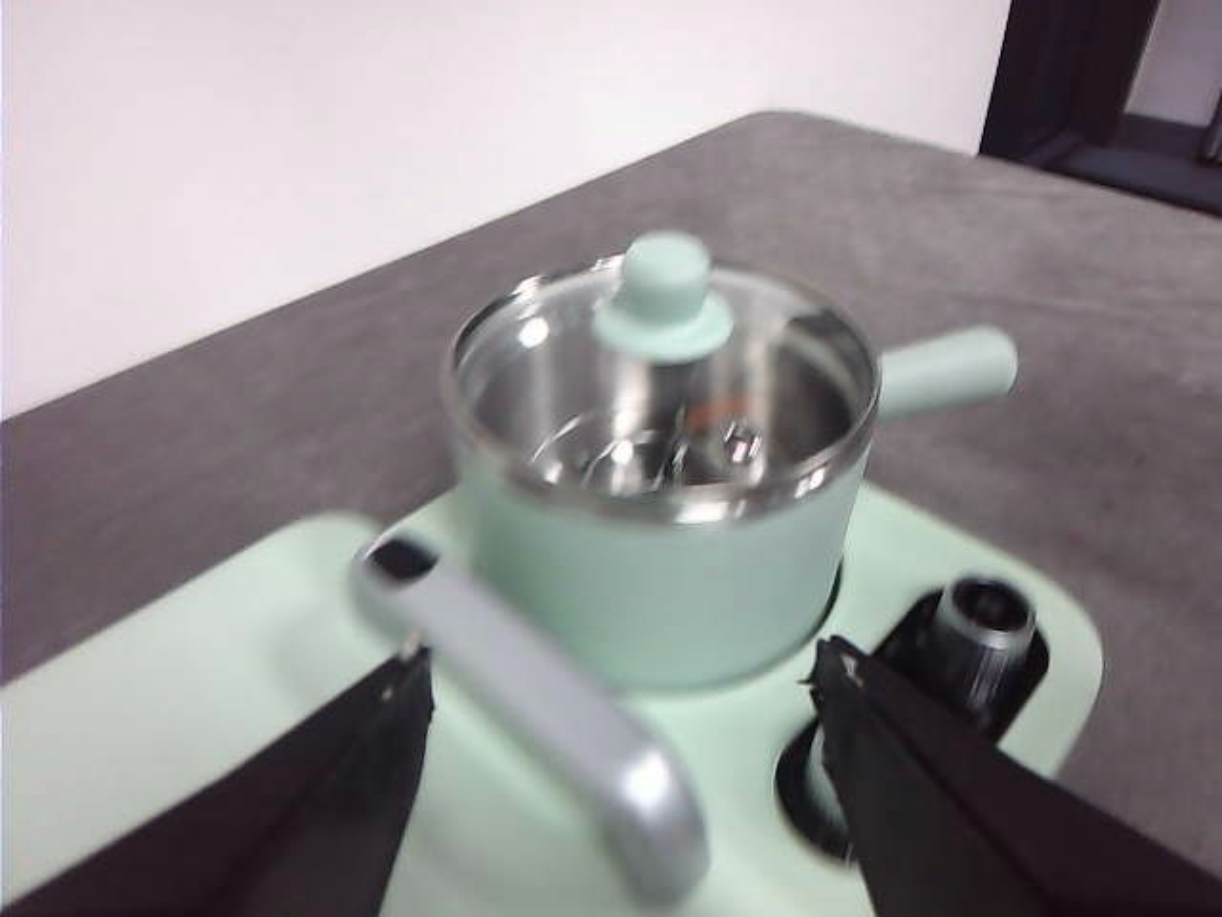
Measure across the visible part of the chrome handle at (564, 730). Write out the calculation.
Physical size ≈ 13.9 cm
Opposite edges: (378, 538), (703, 875)
Apparent size = √((703 - 378)² + (875 - 538)²) = 468 px
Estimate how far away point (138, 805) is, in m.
0.250
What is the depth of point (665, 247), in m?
0.302
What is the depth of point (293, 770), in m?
0.087
